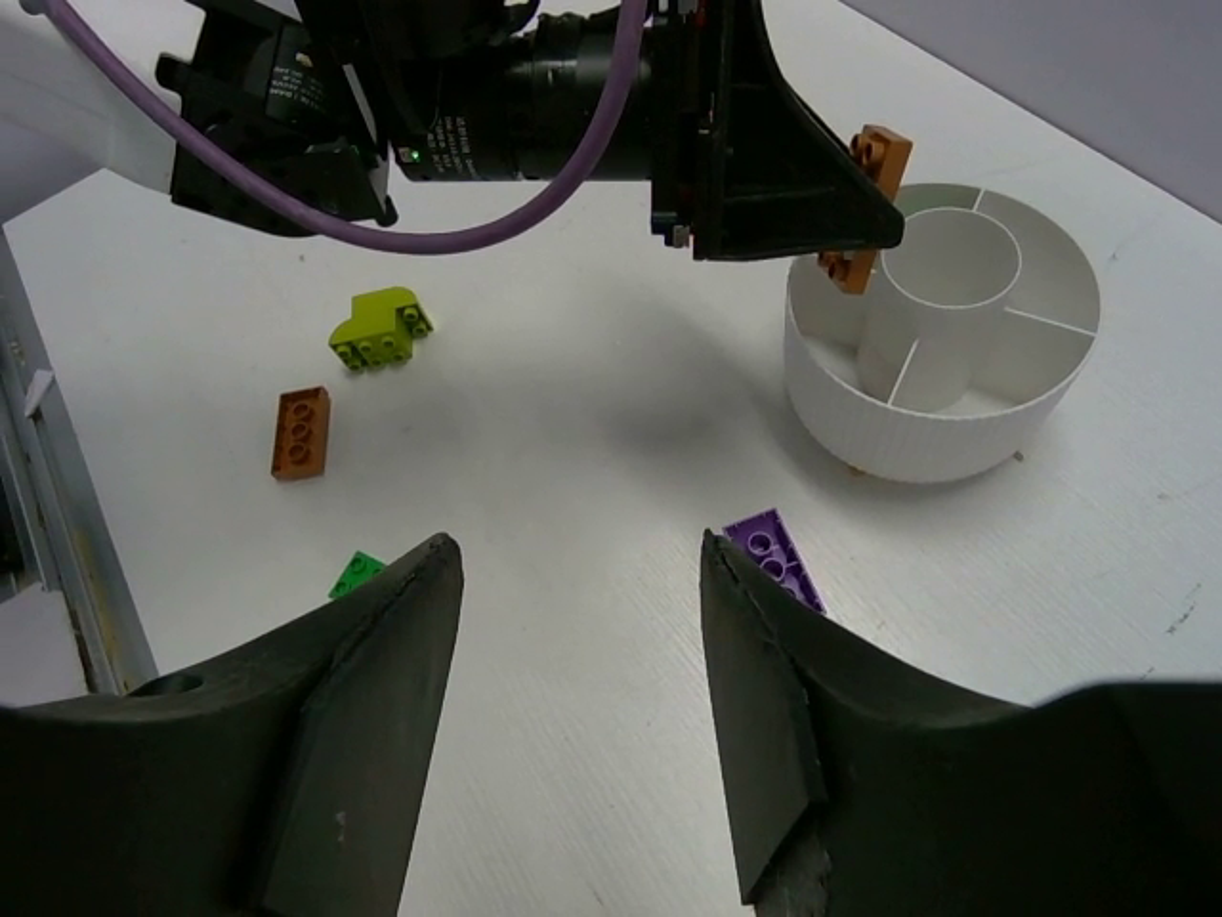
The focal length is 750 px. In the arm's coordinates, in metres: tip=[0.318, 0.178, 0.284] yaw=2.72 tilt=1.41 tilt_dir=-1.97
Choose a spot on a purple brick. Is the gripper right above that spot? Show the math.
Purple brick: pixel (760, 535)
Spot straight below the gripper: (672, 760)
Offset right in the picture ≈ 0.053 m
Offset up in the picture ≈ 0.111 m
Picture right, in the arm's axes = (cos(yaw), sin(yaw)) = (cos(2.72), sin(2.72)) = (-0.912, 0.409)
Picture up, in the arm's axes = (-sin(yaw), cos(yaw)) = (-0.409, -0.912)
Move = offset right · picture right + offset up · picture up = 0.053 · (-0.912, 0.409) + 0.111 · (-0.409, -0.912) = (-0.094, -0.080) m
New position = tip + move = (0.318, 0.178) + (-0.094, -0.080) = (0.224, 0.098) m
Distance to move = √((-0.094)² + (-0.080)²) = 0.123 m
Lined up (within 0.02 m)? 0.123 ≥ 0.02, so no
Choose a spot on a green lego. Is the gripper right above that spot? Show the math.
Green lego: pixel (388, 319)
Spot straight below the gripper: (672, 760)
Offset right in the picture ≈ -0.180 m
Offset up in the picture ≈ 0.277 m
Picture right, in the arm's axes = (cos(yaw), sin(yaw)) = (cos(2.72), sin(2.72)) = (-0.912, 0.409)
Picture up, in the arm's axes = (-sin(yaw), cos(yaw)) = (-0.409, -0.912)
Move = offset right · picture right + offset up · picture up = -0.180 · (-0.912, 0.409) + 0.277 · (-0.409, -0.912) = (0.051, -0.326) m
New position = tip + move = (0.318, 0.178) + (0.051, -0.326) = (0.369, -0.148) m
Distance to move = √(0.051² + (-0.326)²) = 0.330 m
Lined up (within 0.02 m)? 0.330 ≥ 0.02, so no
